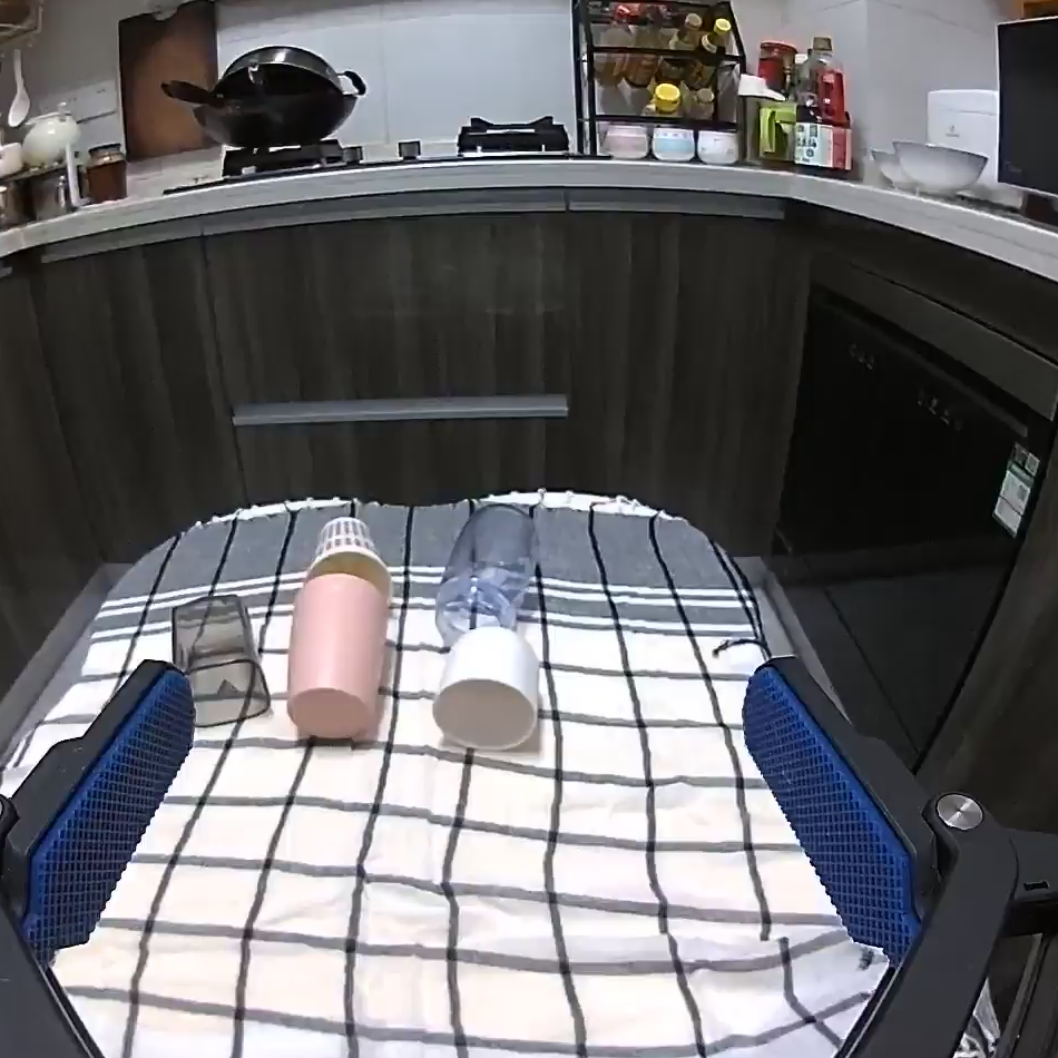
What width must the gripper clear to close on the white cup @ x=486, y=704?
That'd be about 6.2 centimeters.
